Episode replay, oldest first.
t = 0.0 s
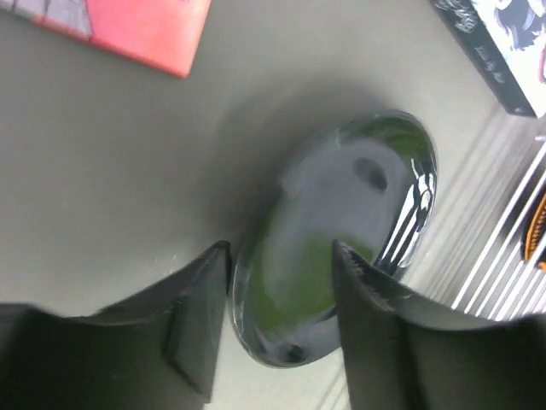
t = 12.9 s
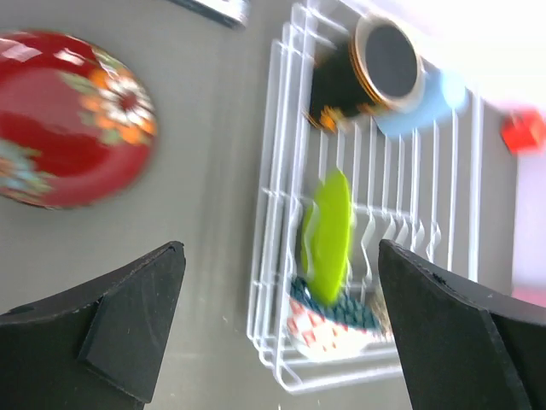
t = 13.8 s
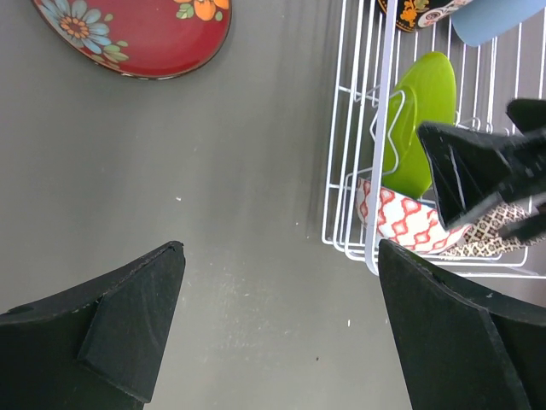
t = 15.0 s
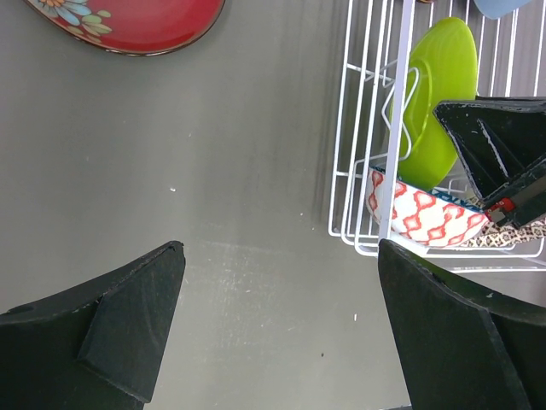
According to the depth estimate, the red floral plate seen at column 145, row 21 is 0.25 meters from the camera.
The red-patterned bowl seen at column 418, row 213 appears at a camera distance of 0.27 meters.
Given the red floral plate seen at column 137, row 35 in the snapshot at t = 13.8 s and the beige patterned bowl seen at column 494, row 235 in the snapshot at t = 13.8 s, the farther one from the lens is the beige patterned bowl.
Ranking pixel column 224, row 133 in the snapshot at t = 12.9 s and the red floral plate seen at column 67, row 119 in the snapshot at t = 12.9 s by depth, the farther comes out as pixel column 224, row 133 in the snapshot at t = 12.9 s.
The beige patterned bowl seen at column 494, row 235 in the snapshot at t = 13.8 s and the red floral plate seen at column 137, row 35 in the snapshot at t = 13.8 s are 0.41 meters apart.
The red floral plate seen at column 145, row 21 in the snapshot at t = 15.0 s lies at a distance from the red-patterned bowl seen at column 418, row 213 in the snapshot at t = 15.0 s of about 0.26 meters.
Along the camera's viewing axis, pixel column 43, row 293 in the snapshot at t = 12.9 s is 0.30 meters out.
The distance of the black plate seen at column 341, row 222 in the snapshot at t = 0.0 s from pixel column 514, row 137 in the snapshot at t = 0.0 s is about 0.21 meters.
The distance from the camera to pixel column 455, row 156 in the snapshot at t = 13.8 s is 0.21 meters.
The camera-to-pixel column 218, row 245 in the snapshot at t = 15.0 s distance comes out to 0.31 meters.
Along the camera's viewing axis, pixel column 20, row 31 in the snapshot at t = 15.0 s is 0.23 meters out.
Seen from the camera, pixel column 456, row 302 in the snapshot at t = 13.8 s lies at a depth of 0.08 meters.
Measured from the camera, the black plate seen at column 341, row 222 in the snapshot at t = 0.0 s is 0.18 meters away.
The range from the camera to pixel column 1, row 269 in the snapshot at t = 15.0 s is 0.23 meters.
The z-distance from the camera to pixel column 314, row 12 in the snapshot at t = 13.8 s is 0.37 meters.
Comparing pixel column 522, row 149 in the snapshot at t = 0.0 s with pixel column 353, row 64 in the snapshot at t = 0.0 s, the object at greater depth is pixel column 522, row 149 in the snapshot at t = 0.0 s.
